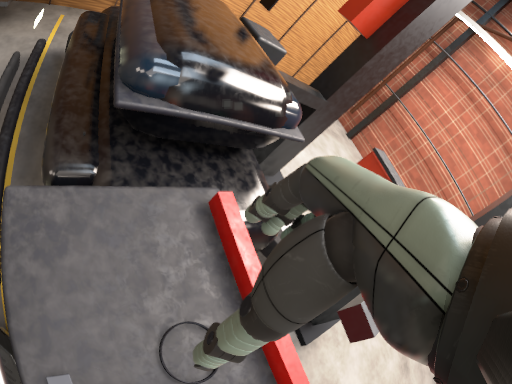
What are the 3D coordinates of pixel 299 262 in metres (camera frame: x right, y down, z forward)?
(0.016, 0.026, 0.092)

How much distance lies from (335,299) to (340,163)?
66mm

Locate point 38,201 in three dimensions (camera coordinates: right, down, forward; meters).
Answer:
(-0.565, 0.025, 0.493)

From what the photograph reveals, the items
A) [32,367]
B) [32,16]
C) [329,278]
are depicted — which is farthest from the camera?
[32,16]

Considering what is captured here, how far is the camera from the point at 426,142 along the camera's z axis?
420.0 centimetres

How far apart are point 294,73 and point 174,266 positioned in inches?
207.86

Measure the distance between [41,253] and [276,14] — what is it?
451.8 centimetres

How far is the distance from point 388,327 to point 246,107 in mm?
990

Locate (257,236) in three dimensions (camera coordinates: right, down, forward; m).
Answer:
(0.007, 0.215, 1.221)

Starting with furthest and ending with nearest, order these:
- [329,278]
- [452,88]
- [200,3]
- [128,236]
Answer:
1. [452,88]
2. [200,3]
3. [128,236]
4. [329,278]

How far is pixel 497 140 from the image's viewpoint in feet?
10.18

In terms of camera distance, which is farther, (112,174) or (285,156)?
(285,156)

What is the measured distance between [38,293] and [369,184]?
2.151 ft

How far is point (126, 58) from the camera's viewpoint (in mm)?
693

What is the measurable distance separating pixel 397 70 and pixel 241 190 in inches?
198.11

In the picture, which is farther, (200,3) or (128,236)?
(200,3)

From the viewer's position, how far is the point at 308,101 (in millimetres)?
1683

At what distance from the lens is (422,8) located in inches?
44.58

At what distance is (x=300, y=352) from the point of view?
167.9 cm

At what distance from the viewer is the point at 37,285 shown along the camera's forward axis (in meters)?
0.40

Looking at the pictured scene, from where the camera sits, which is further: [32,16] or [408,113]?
[408,113]

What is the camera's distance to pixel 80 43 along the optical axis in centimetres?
106.4

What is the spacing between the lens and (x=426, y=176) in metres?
4.23
